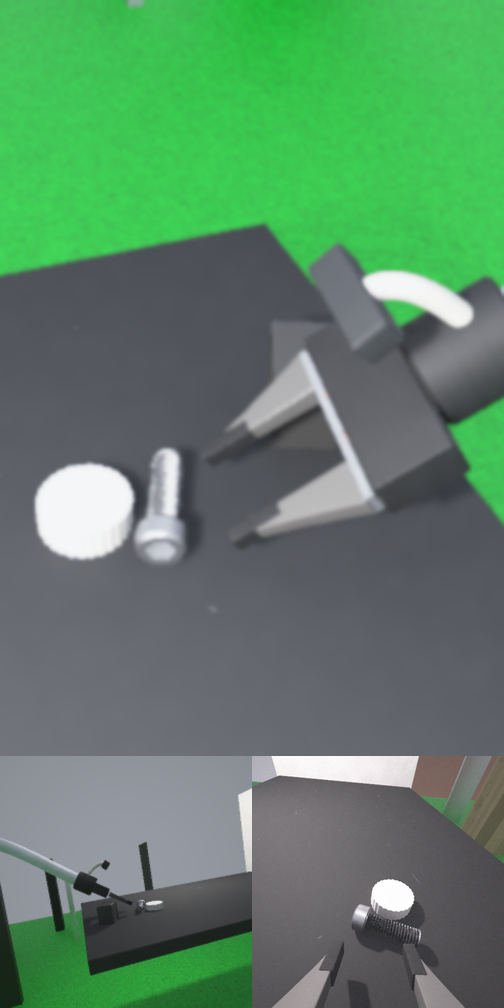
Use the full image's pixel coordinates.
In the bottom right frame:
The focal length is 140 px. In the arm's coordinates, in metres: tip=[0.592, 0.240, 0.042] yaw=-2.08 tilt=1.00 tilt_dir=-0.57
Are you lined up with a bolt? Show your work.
Bolt: at (384, 926)
Spot straight below the gripper: (370, 959)
Gap right in the image ~ 0.013 m
Gap up in the image ~ 0.028 m
Image right, in the arm's axes = (cos(yaw), sin(yaw)) = (cos(-2.08), sin(-2.08)) = (-0.487, -0.873)
Image up, in the arm's axes = (-sin(yaw), cos(yaw)) = (0.873, -0.487)
Move = gap right * image right + gap up * image up = 0.013 * (-0.487, -0.873) + 0.028 * (0.873, -0.487) = (0.018, -0.025) m
Goal = tip + move = (0.592, 0.240) + (0.018, -0.025) = (0.610, 0.215) m
Length of the move = sqrt(0.018**2 + (-0.025)**2) = 0.031 m
Lined up (within 0.02 m)? 0.031 >= 0.02, so no
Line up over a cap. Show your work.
Cap: at (391, 899)
Spot straight below the gripper: (370, 959)
Gap right in the image ~ 0.025 m
Gap up in the image ~ 0.069 m
Image right, in the arm's axes = (cos(yaw), sin(yaw)) = (cos(-2.08), sin(-2.08)) = (-0.487, -0.873)
Image up, in the arm's axes = (-sin(yaw), cos(yaw)) = (0.873, -0.487)
Move = gap right * image right + gap up * image up = 0.025 * (-0.487, -0.873) + 0.069 * (0.873, -0.487) = (0.048, -0.055) m
Goal = tip + move = (0.592, 0.240) + (0.048, -0.055) = (0.640, 0.185) m
Length of the move = sqrt(0.048**2 + (-0.055)**2) = 0.073 m
Lined up before the move (within 0.02 m)? 0.073 >= 0.02, so no
